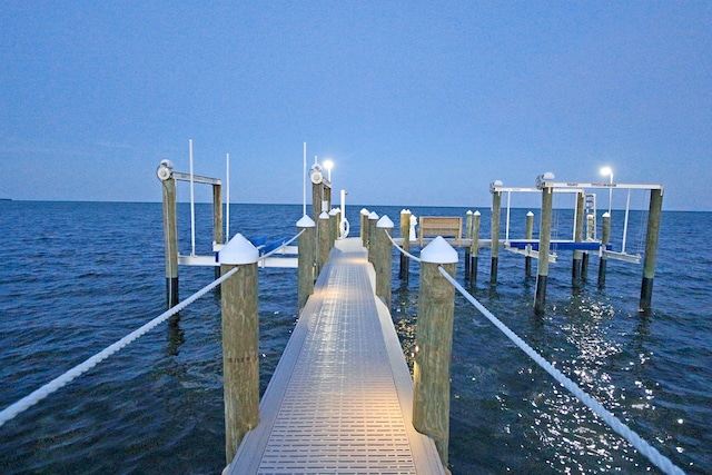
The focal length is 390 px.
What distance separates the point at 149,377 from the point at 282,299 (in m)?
6.58

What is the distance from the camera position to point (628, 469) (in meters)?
5.25

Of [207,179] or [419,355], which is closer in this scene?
[419,355]

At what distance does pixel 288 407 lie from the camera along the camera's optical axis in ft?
13.3

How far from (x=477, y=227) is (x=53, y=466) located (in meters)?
14.4

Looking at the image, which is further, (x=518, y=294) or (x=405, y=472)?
(x=518, y=294)

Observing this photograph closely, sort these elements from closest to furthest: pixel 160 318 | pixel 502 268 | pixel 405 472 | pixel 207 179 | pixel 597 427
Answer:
pixel 160 318, pixel 405 472, pixel 597 427, pixel 207 179, pixel 502 268

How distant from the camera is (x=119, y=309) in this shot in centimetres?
1259

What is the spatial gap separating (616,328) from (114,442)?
1249 centimetres

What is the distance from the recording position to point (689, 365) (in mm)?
8891

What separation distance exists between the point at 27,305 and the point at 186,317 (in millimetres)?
5829

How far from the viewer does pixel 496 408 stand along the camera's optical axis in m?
6.63

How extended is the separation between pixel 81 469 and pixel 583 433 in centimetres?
711

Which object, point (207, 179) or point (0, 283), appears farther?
point (0, 283)

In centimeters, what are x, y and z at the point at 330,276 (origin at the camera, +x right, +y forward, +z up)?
(-66, 1035, -102)

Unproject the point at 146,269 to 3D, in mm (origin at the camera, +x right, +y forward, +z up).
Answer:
(-10538, 19766, -1621)

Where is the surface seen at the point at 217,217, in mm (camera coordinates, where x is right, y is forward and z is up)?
(-5136, 14586, 743)

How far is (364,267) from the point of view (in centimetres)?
1152

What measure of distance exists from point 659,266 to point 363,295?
81.6 feet

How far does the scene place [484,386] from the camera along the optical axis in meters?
7.41

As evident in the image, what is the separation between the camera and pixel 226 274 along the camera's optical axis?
10.7 ft

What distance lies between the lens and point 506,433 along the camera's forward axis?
19.4ft

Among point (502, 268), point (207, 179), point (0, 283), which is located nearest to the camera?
point (207, 179)
